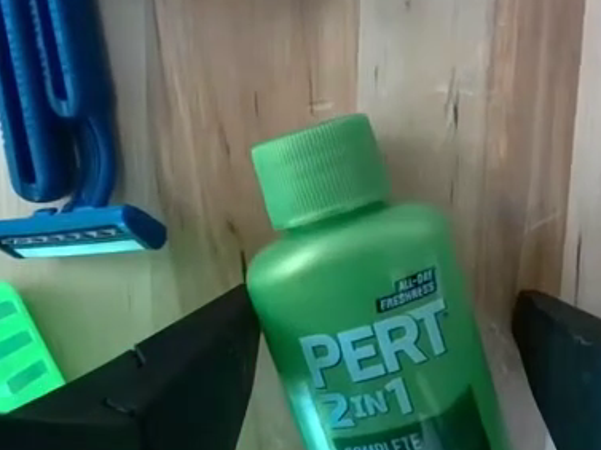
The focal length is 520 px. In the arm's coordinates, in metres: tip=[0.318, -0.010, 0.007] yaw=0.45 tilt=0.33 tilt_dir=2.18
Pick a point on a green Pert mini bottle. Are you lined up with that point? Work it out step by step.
Green Pert mini bottle: pixel (381, 385)
Spot straight below the gripper: (392, 319)
Error right in the picture ~ -0.003 m
Error up in the picture ~ -0.005 m
Picture right, in the arm's axes = (cos(yaw), sin(yaw)) = (cos(0.45), sin(0.45)) = (0.900, 0.435)
Picture up, in the arm's axes = (-sin(yaw), cos(yaw)) = (-0.435, 0.900)
Move = error right * picture right + error up * picture up = -0.003 * (0.900, 0.435) + (-0.005) * (-0.435, 0.900) = (-0.001, -0.006) m
New position = tip + move = (0.318, -0.010) + (-0.001, -0.006) = (0.317, -0.016) m
Length of the move = sqrt((-0.001)**2 + (-0.006)**2) = 0.006 m
Lined up (within 0.02 m)? 0.006 < 0.02, so yes
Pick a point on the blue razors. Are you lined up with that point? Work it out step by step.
Blue razors: pixel (39, 82)
Spot straight below the gripper: (392, 319)
Error right in the picture ~ -0.070 m
Error up in the picture ~ 0.050 m
Picture right, in the arm's axes = (cos(yaw), sin(yaw)) = (cos(0.45), sin(0.45)) = (0.900, 0.435)
Picture up, in the arm's axes = (-sin(yaw), cos(yaw)) = (-0.435, 0.900)
Move = error right * picture right + error up * picture up = -0.070 * (0.900, 0.435) + 0.050 * (-0.435, 0.900) = (-0.085, 0.015) m
New position = tip + move = (0.318, -0.010) + (-0.085, 0.015) = (0.233, 0.005) m
Length of the move = sqrt((-0.085)**2 + 0.015**2) = 0.086 m
Lined up (within 0.02 m)? 0.086 >= 0.02, so no
